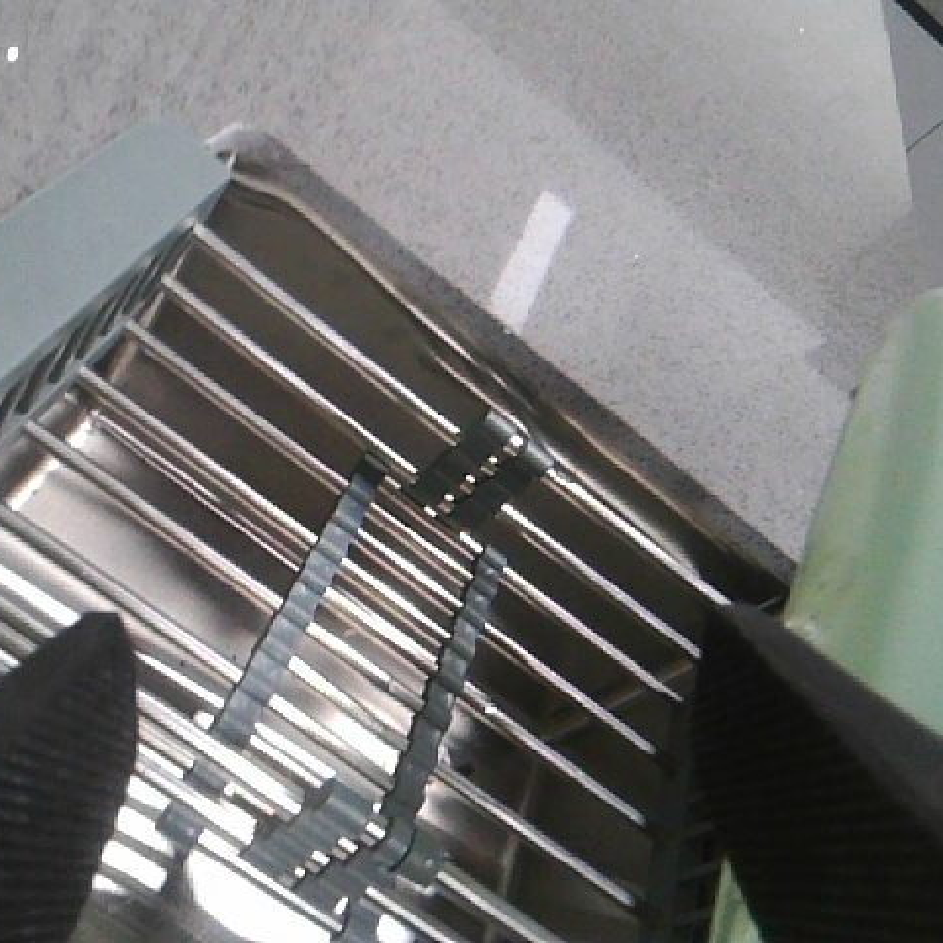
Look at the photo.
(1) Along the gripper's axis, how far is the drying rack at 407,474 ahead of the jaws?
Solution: Roughly 0.303 meters.
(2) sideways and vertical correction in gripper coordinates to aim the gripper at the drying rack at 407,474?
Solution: Left 0.002 meters, down 0.107 meters.
